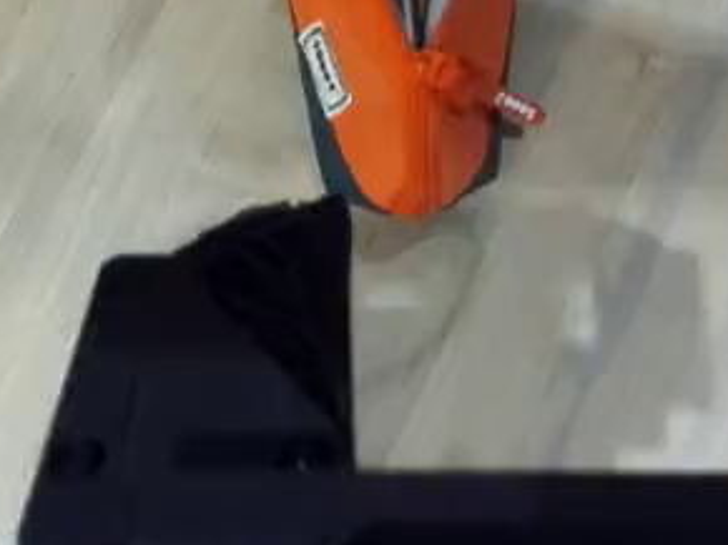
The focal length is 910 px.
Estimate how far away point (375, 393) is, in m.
0.39
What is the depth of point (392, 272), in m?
0.40
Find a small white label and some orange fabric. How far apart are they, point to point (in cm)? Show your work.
Small white label: at (315, 41), depth ≈ 36.7 cm
Orange fabric: at (415, 141), depth ≈ 33.7 cm
Gap in the image plane ≈ 5.6 cm
Depth gap = 36.7 − 33.7 = 3.0 cm
Straight-line distance = √(gap in the image plane² + depth gap²) = √(5.6² + 3.0²) = 6.4 cm
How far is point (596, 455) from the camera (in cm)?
38.7
